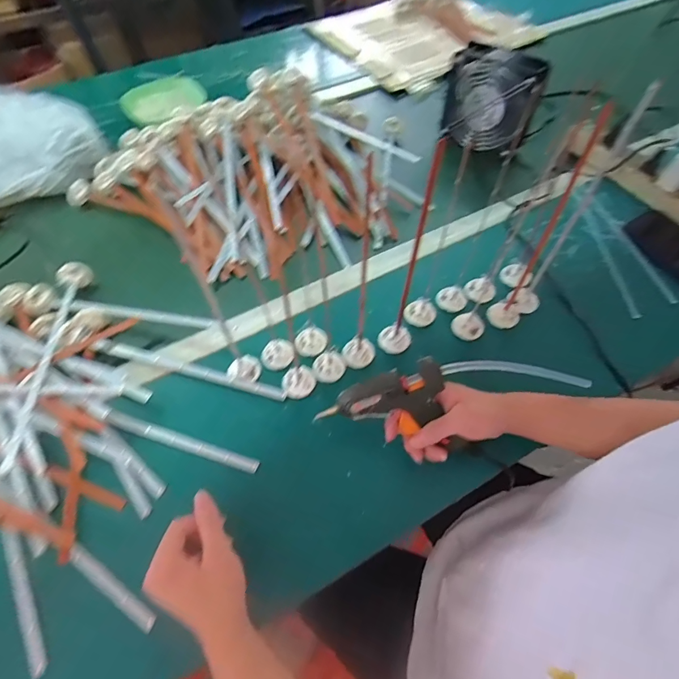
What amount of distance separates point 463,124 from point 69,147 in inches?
26.85

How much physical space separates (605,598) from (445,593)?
0.772 ft

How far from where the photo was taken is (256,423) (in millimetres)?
499

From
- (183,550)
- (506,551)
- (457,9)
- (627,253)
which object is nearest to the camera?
(183,550)

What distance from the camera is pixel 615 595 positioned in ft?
0.856

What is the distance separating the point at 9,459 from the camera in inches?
18.04

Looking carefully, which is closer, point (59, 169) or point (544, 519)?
point (544, 519)

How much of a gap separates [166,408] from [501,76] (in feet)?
2.448

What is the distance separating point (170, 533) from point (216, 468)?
107 mm

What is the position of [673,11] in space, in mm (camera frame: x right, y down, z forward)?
(1041, -1025, 1304)

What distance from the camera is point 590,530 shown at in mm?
322

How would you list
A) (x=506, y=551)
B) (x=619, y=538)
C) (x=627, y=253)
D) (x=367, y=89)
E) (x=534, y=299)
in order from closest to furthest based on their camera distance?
(x=619, y=538)
(x=506, y=551)
(x=534, y=299)
(x=627, y=253)
(x=367, y=89)

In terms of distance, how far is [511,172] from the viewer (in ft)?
2.683

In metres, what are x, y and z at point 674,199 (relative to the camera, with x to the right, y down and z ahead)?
(0.556, -0.233, 0.694)

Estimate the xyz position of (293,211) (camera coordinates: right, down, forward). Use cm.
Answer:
(-7.4, -21.0, 68.2)

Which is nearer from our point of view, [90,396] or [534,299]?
[90,396]

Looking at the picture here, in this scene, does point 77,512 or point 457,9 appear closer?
point 77,512

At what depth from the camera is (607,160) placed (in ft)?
2.287

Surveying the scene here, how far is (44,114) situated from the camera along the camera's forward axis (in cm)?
68.9

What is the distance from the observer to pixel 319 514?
1.458 feet

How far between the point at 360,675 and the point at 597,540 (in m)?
0.412

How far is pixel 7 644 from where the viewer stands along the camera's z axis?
17.13 inches

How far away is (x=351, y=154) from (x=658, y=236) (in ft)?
1.725
